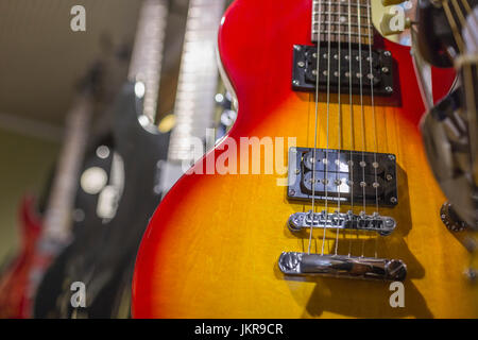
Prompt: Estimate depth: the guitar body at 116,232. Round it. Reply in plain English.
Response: Measured from the camera, the guitar body at 116,232 is 76 centimeters away.

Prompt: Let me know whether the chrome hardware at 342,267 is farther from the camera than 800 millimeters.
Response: No

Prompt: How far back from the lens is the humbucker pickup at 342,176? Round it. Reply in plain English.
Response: Along the camera's viewing axis, the humbucker pickup at 342,176 is 55 centimeters out.

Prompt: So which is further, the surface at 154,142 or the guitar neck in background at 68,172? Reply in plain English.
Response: Of the pair the surface at 154,142 and the guitar neck in background at 68,172, the one farther out is the guitar neck in background at 68,172.

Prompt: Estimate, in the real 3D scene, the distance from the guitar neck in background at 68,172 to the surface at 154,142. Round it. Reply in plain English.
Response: The estimated distance from the surface at 154,142 to the guitar neck in background at 68,172 is 65 centimeters.

